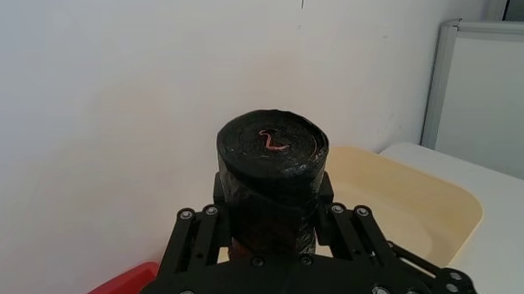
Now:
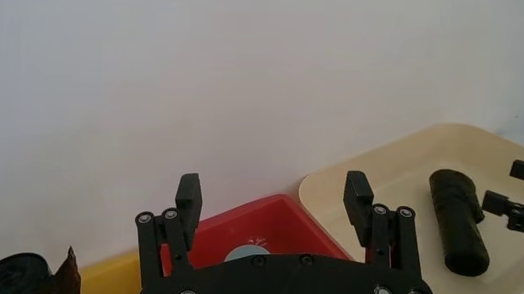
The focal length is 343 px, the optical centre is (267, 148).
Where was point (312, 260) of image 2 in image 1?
on the gripper
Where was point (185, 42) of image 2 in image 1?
out of view
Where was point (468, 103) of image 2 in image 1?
[350, 122]
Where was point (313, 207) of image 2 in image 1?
hidden
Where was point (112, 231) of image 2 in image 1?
out of view
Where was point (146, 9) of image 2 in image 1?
out of view
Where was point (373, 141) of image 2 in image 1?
hidden
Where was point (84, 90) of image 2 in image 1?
out of view
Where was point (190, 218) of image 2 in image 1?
on the gripper
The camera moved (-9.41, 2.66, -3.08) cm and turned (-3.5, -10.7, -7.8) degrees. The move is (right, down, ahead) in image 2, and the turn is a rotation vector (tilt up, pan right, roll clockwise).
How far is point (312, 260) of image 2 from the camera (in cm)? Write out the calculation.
Same point in image 1: it moves with the camera, so can't triangulate
Estimated depth ≈ 11.9 cm
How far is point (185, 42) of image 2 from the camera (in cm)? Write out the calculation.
Same point in image 1: out of view, so can't triangulate
Estimated depth ≈ 30.8 cm
